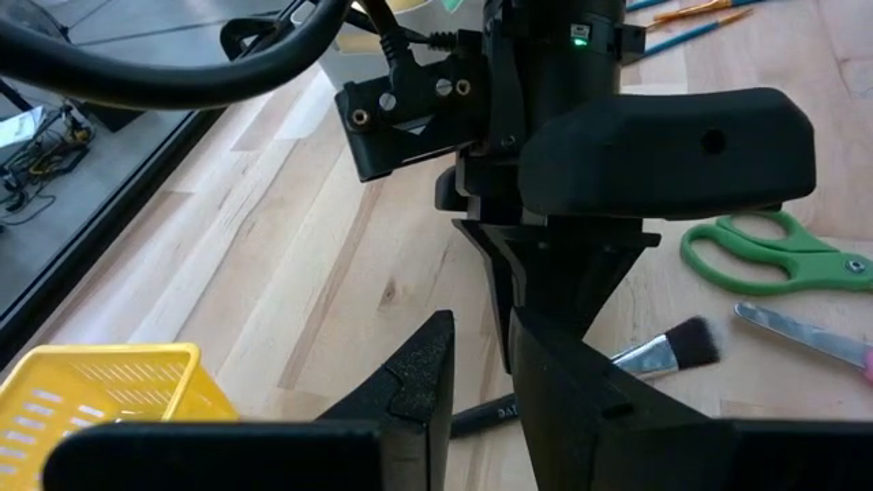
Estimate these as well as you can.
Operator question: how far should I jog the arm left/right and up/down to center on the black-shafted brush at (686, 348)? (in mm) Answer: To point right at the black-shafted brush at (686, 348), I need to shift 103 millimeters to the right and 57 millimeters down.
Give the straight-line distance between the scissors at (823, 268) and the tool tip. (in mm) Answer: The distance separating the scissors at (823, 268) from the fingertips is 195 millimeters.
